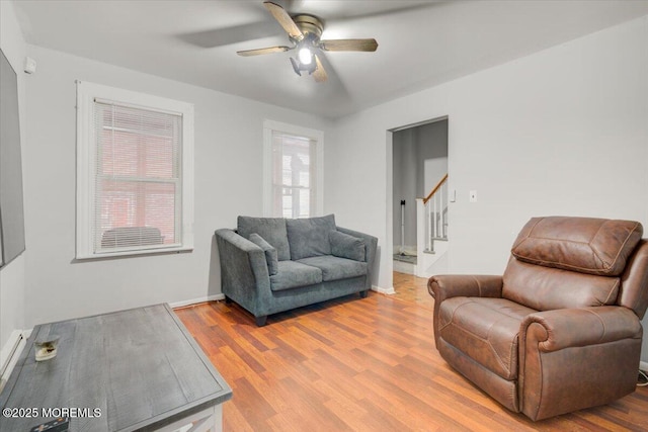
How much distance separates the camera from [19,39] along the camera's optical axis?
227cm

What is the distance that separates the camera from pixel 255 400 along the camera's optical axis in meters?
1.74

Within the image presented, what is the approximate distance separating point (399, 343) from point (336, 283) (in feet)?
3.40

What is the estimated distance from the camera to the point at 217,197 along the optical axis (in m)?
3.49

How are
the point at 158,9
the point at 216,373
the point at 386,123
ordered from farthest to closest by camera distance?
the point at 386,123, the point at 158,9, the point at 216,373

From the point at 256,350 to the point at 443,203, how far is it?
3.73 m

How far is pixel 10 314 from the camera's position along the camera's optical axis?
2.06 m

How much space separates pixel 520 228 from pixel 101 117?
3.94 metres

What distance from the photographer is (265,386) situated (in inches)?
73.5

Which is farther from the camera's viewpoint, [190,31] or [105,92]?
[105,92]

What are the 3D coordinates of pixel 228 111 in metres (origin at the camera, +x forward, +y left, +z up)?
(3.57, 1.14, 1.24)

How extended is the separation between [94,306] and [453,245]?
3521 mm

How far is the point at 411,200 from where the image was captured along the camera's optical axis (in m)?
5.84

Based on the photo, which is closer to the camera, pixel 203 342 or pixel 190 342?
pixel 190 342

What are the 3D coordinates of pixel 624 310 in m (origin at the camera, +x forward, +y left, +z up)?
(1.62, -1.62, -0.51)

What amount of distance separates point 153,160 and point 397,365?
9.73 feet

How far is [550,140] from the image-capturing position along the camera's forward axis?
8.07 feet

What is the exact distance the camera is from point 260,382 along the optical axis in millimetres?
1910

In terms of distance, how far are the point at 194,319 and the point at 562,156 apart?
11.7 feet

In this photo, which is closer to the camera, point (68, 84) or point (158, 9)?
point (158, 9)

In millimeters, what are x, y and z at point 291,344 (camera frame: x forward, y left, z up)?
(2449, 269, -1052)

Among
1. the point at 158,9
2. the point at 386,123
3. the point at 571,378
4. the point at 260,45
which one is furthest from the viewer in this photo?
the point at 386,123

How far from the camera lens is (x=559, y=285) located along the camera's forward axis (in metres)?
1.93
